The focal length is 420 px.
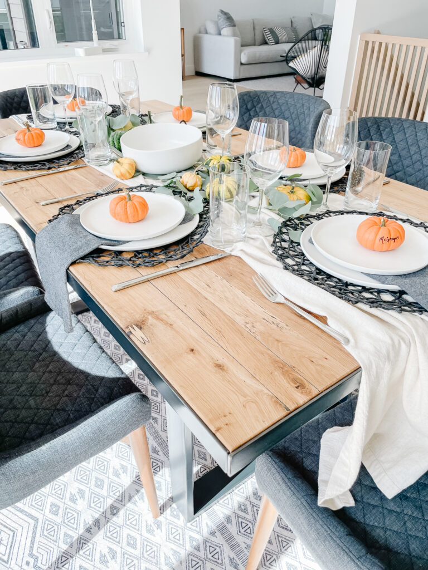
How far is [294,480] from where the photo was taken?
76 centimetres

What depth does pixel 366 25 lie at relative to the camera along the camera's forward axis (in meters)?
3.38

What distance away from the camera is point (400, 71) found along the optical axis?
356 centimetres

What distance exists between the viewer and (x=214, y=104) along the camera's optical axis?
1.25 metres

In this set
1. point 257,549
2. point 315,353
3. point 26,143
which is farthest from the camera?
point 26,143

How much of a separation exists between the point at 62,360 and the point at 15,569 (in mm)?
545

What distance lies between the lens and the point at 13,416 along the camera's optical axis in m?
0.93

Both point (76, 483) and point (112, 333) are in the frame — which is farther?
point (76, 483)

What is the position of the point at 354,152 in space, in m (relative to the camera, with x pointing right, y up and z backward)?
(0.35, 0.33, -1.05)

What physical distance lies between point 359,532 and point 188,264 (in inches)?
22.7

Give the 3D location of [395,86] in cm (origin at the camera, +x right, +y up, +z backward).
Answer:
(153, 168, -358)

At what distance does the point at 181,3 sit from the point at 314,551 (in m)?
8.20

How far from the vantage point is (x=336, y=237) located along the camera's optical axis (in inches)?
34.8

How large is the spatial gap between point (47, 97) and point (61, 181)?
587mm

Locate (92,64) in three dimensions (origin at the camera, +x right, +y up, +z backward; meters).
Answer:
(-1.06, 1.93, -3.70)

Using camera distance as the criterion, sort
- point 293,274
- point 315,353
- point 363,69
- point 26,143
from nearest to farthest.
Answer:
1. point 315,353
2. point 293,274
3. point 26,143
4. point 363,69

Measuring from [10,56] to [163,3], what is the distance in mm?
1385

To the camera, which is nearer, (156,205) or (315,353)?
(315,353)

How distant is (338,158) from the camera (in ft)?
3.32

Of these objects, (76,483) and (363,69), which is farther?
(363,69)

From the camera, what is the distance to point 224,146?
1.42 meters

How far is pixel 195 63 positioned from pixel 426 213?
7614mm

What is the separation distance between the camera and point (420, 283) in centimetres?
74
